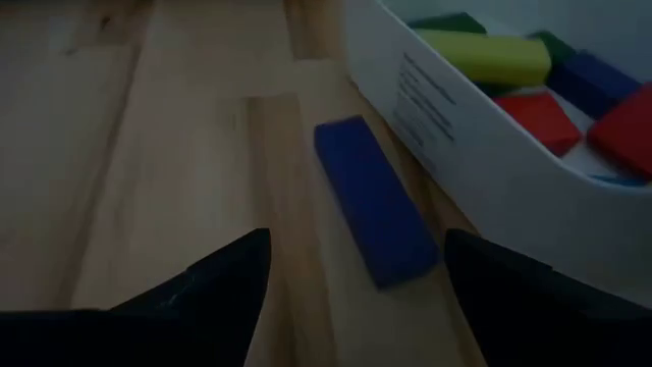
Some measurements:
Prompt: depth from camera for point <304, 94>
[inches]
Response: 7.6 inches.

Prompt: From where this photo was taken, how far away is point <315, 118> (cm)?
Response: 18.1 centimeters.

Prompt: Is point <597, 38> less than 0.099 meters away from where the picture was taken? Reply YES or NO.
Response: NO.

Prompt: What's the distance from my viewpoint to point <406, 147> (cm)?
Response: 17.0 centimeters.

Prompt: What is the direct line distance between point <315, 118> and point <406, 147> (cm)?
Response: 5.2 centimeters.

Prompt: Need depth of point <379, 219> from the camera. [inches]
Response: 5.2 inches.

